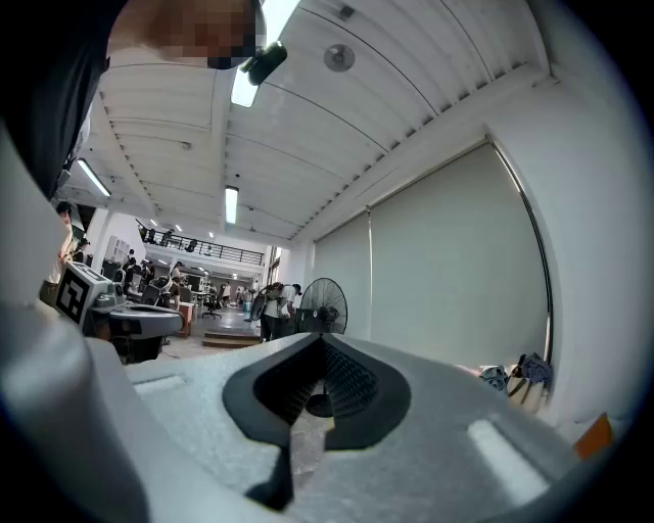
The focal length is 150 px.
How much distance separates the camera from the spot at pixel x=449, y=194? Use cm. around 117 cm
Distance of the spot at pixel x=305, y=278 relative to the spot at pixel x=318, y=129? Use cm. around 261 cm
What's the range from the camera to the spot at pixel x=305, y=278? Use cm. around 322 cm
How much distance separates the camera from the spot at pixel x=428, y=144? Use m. around 1.12 m
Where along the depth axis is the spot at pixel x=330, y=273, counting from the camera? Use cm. around 270 cm
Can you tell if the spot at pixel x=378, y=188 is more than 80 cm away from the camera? yes
